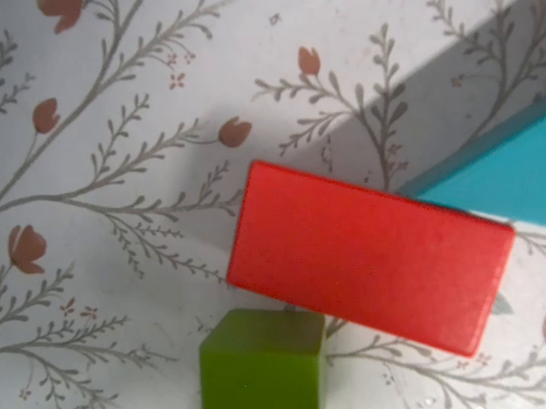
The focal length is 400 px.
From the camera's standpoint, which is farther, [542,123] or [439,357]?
[439,357]

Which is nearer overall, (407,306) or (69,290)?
(407,306)

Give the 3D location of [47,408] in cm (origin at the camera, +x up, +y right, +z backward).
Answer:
(-6.8, -8.0, -13.8)

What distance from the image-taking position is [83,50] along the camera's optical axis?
0.416 feet

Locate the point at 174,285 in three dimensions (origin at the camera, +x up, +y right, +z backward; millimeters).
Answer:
(-25, -31, -127)

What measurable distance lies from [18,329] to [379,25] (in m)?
0.147

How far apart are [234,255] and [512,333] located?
8.1cm

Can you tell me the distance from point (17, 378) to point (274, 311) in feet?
0.322

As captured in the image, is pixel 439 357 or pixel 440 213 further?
pixel 439 357

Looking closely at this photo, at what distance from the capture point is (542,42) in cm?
10.5

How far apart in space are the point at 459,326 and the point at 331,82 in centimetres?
6.8

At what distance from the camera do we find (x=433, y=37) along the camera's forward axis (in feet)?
0.359

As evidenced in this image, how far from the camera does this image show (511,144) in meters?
0.081

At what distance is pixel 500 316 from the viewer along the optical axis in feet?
0.361

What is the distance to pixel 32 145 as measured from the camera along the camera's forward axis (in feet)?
0.433

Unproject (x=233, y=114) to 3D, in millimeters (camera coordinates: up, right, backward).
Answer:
(24, -11, -120)

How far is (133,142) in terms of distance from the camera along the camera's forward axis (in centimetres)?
12.6

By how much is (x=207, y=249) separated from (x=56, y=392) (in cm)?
7.5

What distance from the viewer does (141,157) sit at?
12.6 cm

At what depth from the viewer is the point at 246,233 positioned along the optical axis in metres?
0.093

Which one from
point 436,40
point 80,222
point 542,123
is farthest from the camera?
point 80,222

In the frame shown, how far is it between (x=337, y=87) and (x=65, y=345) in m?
0.118

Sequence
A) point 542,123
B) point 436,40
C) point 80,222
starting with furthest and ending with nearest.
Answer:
point 80,222
point 436,40
point 542,123
